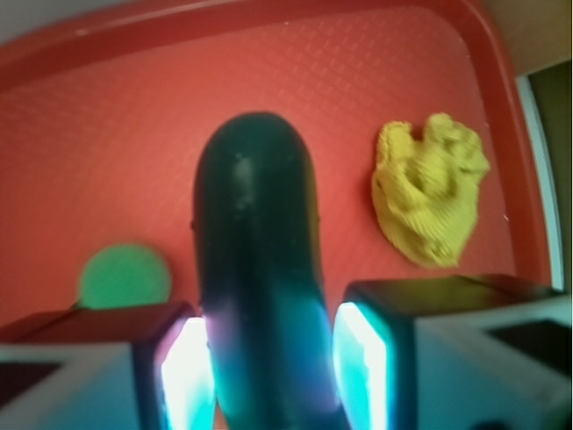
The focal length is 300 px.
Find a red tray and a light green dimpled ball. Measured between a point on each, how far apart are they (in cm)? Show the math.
Red tray: at (116, 94), depth ≈ 14.5 cm
Light green dimpled ball: at (126, 275), depth ≈ 12.5 cm
Offset across the image ≈ 8.9 cm
Depth offset = 14.5 − 12.5 = 2.0 cm
Total distance = √(offset across the image² + depth offset²) = √(8.9² + 2.0²) = 9.1 cm
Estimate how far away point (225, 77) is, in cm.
15.3
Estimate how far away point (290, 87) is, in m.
0.159
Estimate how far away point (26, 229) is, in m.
0.142
